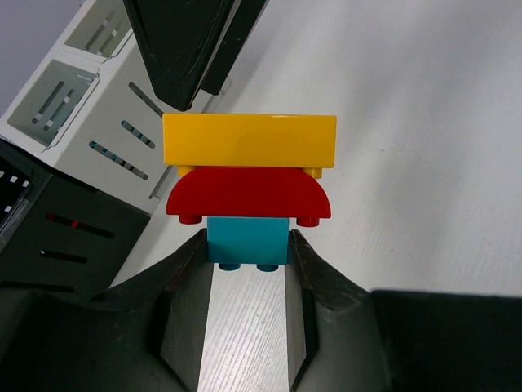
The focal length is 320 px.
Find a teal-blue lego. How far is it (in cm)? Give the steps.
Pixel: (240, 240)
Endpoints: (208, 242), (286, 244)
Span in pixels = √((286 − 208)² + (244 − 242)²) = 78 px
True span ≈ 3.1 cm
Distance from the camera = focal length × true span ÷ span in pixels = 320 × 3.1 ÷ 78 = 12.7 cm
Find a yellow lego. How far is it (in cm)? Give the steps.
Pixel: (267, 140)
Endpoints: (164, 144), (335, 146)
Span in pixels = √((335 − 164)² + (146 − 144)²) = 171 px
True span ≈ 6.2 cm
Distance from the camera = focal length × true span ÷ span in pixels = 320 × 6.2 ÷ 171 = 11.6 cm
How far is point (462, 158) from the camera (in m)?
0.278
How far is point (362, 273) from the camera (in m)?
0.273
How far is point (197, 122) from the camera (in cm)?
11.5
